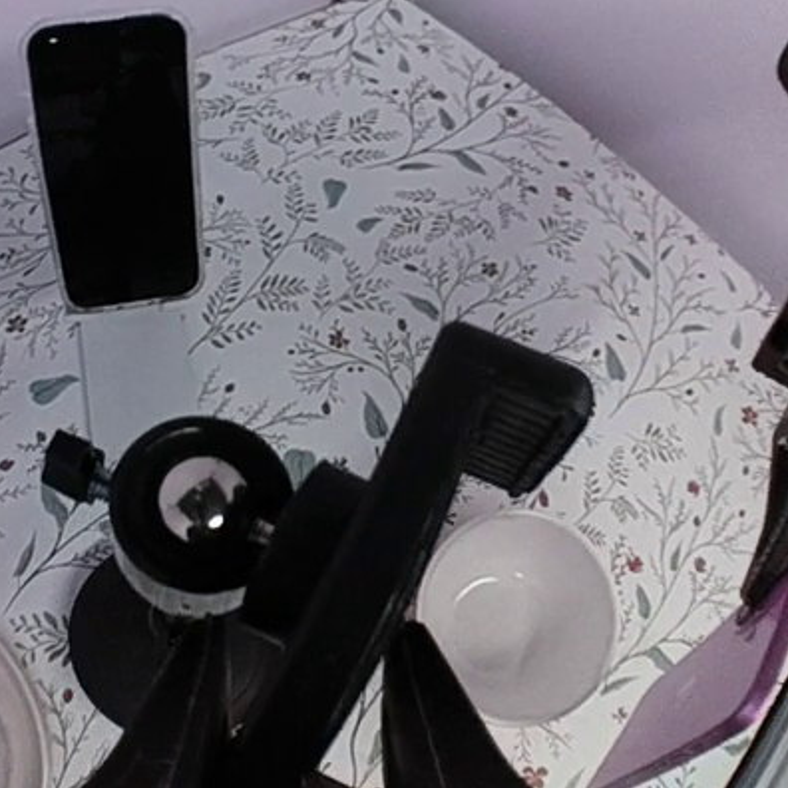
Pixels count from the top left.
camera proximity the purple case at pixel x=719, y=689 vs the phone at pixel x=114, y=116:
the purple case
